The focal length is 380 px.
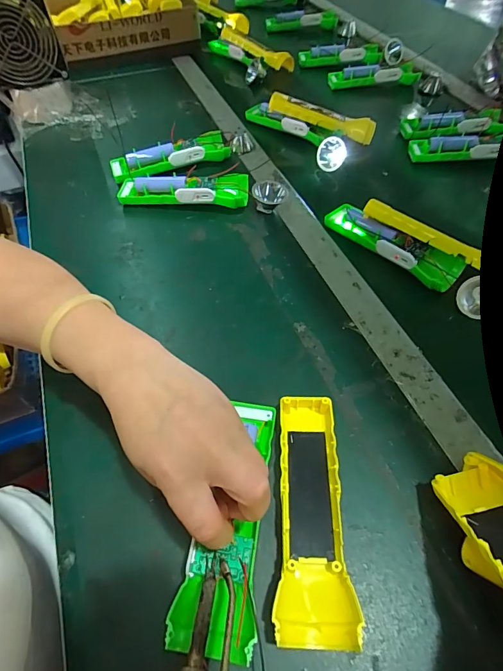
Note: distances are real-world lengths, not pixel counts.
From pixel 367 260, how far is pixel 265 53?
50.3 cm

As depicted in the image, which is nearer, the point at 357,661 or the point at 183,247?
the point at 357,661

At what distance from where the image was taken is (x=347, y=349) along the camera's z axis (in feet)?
1.211

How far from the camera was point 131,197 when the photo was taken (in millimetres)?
483

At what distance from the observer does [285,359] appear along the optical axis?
0.363 meters

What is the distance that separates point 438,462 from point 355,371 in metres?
0.099

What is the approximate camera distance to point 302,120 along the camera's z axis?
22.78 inches

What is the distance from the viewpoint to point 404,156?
588 mm

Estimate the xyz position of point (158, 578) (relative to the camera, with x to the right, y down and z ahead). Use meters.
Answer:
(-0.064, 0.168, 0.264)

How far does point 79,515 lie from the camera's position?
286 mm

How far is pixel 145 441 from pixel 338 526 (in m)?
0.146

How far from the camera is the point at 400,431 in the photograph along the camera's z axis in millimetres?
322

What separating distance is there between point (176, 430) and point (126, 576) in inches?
5.28

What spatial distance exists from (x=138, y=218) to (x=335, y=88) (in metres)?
0.493

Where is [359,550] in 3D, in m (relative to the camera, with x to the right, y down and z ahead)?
(0.077, 0.152, 0.271)

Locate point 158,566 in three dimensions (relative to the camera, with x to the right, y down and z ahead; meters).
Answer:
(-0.065, 0.161, 0.268)

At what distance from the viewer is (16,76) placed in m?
0.576

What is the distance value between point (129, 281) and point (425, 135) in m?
0.504

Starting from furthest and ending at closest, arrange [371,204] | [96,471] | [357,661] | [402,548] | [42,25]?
1. [42,25]
2. [371,204]
3. [96,471]
4. [402,548]
5. [357,661]

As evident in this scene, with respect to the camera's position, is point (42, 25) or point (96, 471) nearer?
point (96, 471)

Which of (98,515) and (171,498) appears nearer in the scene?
(171,498)

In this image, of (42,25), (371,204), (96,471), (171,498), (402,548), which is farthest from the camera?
(42,25)

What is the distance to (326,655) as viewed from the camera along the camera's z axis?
238 mm
